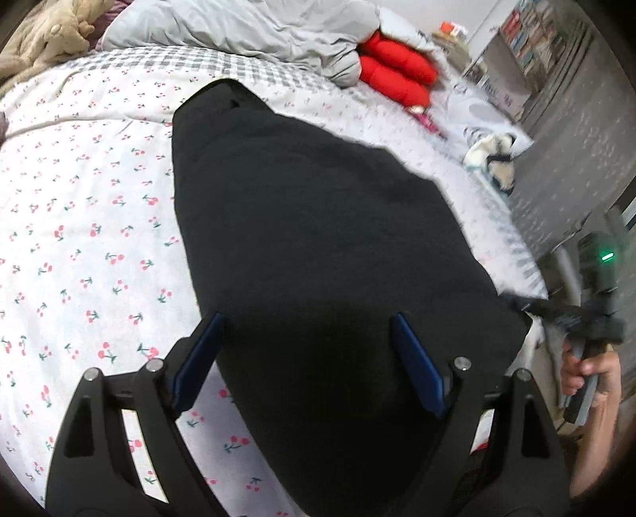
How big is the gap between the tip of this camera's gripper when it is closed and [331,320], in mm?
14

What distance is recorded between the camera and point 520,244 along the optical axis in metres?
0.582

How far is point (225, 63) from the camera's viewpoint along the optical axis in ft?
1.188

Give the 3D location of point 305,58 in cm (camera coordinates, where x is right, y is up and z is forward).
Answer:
(-1.3, 57.4, 55.8)

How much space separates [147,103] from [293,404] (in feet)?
1.379

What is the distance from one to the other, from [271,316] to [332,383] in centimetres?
4.7

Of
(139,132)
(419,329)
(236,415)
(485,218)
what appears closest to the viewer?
(419,329)

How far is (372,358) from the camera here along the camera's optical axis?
112 mm

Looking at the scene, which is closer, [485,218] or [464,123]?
[485,218]

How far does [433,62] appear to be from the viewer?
66.9 cm

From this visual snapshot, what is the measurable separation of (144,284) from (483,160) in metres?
0.981

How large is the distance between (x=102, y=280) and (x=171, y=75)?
1.188 ft

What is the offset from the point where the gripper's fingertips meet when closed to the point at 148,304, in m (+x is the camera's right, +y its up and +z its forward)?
(-0.126, -0.006, 0.028)

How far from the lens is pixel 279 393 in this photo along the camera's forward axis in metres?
0.112

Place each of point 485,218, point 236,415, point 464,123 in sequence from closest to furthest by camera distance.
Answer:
point 236,415 → point 485,218 → point 464,123

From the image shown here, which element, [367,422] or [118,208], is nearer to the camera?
[367,422]

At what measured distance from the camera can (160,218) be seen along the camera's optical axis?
0.203 m

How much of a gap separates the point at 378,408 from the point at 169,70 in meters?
0.521

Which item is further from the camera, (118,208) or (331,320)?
(118,208)

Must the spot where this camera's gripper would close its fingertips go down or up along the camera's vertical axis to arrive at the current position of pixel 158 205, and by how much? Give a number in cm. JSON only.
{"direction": "up", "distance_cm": 8.3}

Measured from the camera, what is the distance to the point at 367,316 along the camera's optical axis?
12.3cm

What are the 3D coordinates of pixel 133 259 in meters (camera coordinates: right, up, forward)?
(-0.152, -0.005, 0.171)

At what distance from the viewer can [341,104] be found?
1.592 ft

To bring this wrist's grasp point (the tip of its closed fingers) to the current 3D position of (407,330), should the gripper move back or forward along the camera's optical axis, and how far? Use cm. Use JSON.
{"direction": "back", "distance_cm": 3.6}

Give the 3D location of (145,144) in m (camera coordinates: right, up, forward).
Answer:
(-0.209, 0.137, 0.238)

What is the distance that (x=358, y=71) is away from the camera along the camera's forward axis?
645mm

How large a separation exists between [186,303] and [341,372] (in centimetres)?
13.1
